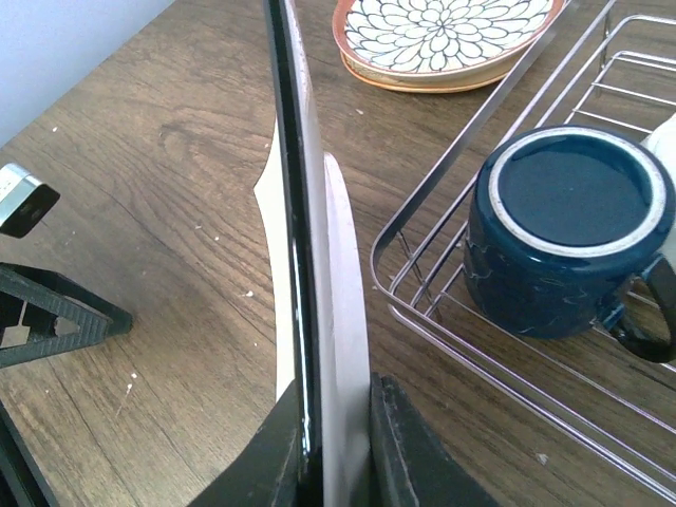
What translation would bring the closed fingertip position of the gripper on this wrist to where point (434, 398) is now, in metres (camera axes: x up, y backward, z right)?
(-0.058, -0.165, 0.061)

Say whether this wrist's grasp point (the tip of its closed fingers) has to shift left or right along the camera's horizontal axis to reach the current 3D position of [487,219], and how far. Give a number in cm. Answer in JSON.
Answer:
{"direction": "right", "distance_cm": 6.8}

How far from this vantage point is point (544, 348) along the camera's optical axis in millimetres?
258

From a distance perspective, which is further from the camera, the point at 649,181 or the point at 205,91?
the point at 205,91

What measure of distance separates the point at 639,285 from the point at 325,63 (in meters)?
0.358

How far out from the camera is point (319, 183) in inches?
2.85

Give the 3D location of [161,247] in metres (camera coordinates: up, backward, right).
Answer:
(0.005, -0.379, -0.161)

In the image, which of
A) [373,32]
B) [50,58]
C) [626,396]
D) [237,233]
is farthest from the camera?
[50,58]

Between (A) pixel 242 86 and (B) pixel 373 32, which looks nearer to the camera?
(B) pixel 373 32

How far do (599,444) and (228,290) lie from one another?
270mm

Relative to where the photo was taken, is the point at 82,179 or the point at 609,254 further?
the point at 82,179

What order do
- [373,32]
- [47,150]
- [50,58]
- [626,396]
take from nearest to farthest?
1. [626,396]
2. [373,32]
3. [47,150]
4. [50,58]

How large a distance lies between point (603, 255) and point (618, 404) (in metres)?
0.124

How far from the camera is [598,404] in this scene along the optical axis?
236 mm

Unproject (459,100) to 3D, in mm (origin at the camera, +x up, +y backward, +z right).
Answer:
(139, -372, 113)

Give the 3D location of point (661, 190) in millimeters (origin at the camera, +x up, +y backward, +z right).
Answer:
(26, -170, 136)

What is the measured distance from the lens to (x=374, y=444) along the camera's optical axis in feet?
0.242

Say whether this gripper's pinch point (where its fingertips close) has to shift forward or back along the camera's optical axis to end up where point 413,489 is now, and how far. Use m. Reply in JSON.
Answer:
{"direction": "back", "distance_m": 0.044}

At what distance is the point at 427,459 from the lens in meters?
0.058

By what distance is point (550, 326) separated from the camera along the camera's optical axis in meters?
0.216

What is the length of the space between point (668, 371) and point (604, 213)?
131 mm

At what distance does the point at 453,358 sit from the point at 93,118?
0.508 metres

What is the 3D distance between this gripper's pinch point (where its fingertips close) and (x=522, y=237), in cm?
11.9

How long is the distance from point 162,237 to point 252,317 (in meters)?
0.135

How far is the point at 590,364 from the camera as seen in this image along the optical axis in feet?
0.809

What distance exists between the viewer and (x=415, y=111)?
1.246 ft

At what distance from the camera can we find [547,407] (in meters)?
0.241
